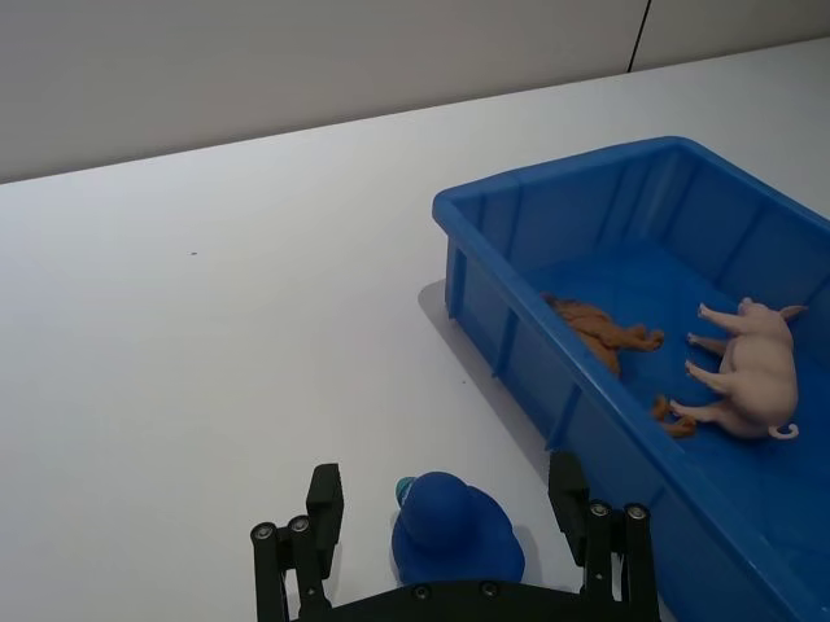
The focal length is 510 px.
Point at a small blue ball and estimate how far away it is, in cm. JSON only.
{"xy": [454, 531], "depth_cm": 16.7}
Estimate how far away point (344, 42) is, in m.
0.423
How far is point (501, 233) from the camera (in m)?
0.278
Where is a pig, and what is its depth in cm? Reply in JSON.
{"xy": [752, 369], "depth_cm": 23.2}
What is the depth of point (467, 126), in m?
0.462
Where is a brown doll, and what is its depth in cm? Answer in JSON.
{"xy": [597, 331], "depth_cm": 23.5}
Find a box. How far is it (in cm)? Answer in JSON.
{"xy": [558, 175], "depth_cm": 27.1}
